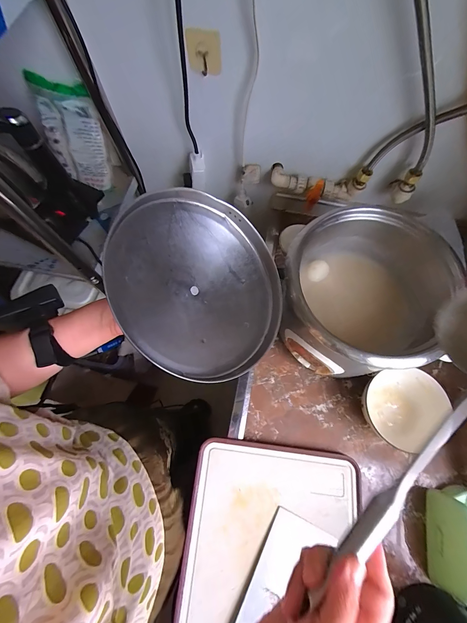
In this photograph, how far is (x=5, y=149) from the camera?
1.730ft

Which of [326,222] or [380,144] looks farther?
[380,144]

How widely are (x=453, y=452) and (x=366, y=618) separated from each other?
18.64 inches

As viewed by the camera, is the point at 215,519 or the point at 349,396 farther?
the point at 349,396

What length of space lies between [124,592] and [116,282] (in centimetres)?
35.5

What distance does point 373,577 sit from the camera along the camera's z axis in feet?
0.691

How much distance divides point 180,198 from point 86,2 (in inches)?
16.84

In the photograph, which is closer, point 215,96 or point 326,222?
point 326,222

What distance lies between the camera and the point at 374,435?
1.744 ft

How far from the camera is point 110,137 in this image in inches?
25.16

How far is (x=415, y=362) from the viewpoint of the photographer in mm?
371

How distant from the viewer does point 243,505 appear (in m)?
0.483

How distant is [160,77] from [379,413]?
3.213 ft

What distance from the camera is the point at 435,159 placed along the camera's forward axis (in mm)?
503

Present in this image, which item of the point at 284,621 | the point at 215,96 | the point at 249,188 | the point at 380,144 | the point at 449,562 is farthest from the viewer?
the point at 215,96

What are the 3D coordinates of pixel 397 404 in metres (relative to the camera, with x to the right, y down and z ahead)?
(0.333, 0.189, 0.543)

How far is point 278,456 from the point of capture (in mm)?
508

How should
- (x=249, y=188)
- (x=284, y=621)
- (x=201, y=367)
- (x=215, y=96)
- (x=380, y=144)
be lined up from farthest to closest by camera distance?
(x=215, y=96)
(x=249, y=188)
(x=380, y=144)
(x=201, y=367)
(x=284, y=621)

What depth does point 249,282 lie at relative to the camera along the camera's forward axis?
0.412 m

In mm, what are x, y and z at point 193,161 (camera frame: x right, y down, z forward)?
(-92, -349, 621)

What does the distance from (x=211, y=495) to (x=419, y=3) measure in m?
0.780

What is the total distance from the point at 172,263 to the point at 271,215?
47.8 cm

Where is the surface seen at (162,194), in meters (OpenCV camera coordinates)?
(-0.087, -0.143, 0.327)
